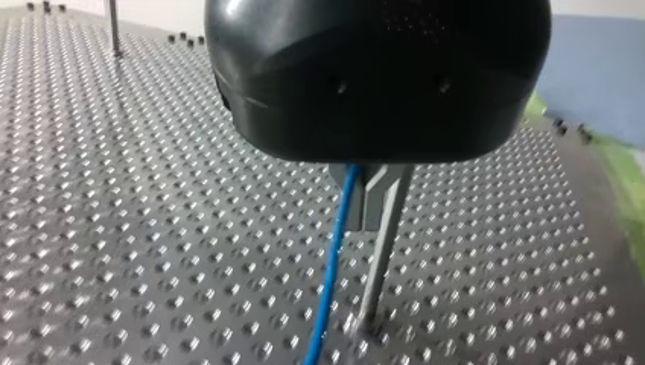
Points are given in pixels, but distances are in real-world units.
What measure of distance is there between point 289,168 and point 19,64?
332 mm

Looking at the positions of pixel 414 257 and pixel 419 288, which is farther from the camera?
pixel 414 257

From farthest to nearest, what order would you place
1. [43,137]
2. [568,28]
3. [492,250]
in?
1. [568,28]
2. [43,137]
3. [492,250]

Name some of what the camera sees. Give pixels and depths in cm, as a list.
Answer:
- thin post (378, 266): 21.1 cm

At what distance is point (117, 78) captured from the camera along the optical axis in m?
0.49

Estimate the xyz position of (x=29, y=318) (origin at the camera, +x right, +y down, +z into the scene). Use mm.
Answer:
(-131, 54, 204)

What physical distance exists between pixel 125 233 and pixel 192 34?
0.52 m

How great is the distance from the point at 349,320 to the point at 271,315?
39 millimetres

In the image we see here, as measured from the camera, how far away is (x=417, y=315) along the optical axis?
242mm

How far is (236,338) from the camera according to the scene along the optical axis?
0.21 metres

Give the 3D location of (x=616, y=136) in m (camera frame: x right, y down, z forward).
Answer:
(0.373, -0.078, 0.598)

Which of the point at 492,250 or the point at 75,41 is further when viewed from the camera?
the point at 75,41

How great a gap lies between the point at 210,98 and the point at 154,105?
62 millimetres

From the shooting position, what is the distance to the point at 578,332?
24.9 cm

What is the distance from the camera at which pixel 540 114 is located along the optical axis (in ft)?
2.05

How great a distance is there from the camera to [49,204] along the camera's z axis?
0.28m

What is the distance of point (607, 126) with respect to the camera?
24.57 inches

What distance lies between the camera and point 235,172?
34.7 cm
